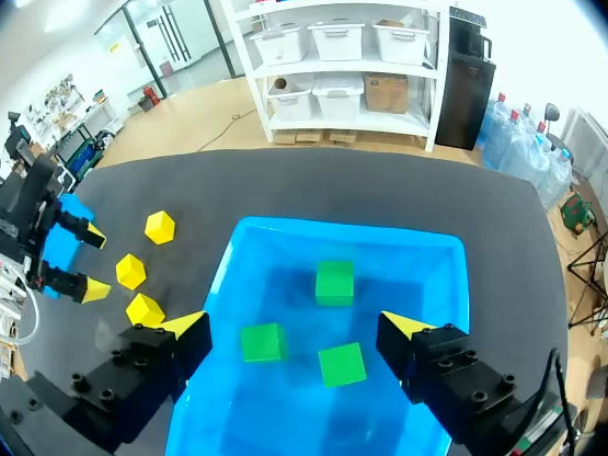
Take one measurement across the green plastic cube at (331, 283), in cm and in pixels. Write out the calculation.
Actual size: about 3.0 cm
Edges: (316, 283), (354, 283)
Size in pixels = 354 - 316 = 38 px
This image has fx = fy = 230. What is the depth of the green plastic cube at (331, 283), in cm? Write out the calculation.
Depth = focal length * actual size / size in pixels = 230 * 3.0 / 38 = 18.2 cm
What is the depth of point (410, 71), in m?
0.891
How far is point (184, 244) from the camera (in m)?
0.270
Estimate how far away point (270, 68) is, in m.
1.091
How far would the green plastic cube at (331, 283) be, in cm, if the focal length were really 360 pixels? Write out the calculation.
Depth = focal length * actual size / size in pixels = 360 * 3.0 / 38 = 28.4 cm
